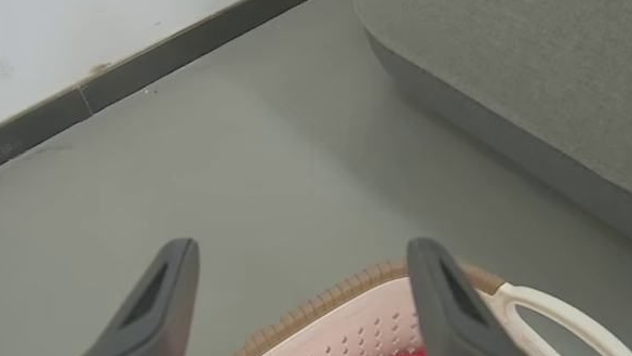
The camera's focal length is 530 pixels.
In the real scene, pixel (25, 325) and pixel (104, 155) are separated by 21.8 centimetres, point to point.
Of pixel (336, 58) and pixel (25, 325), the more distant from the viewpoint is pixel (336, 58).
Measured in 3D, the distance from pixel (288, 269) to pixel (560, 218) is 27.9 centimetres.
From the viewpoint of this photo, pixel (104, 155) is 62.4 centimetres away.
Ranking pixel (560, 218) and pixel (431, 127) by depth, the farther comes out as pixel (431, 127).
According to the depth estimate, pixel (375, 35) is 54.2 centimetres from the camera.
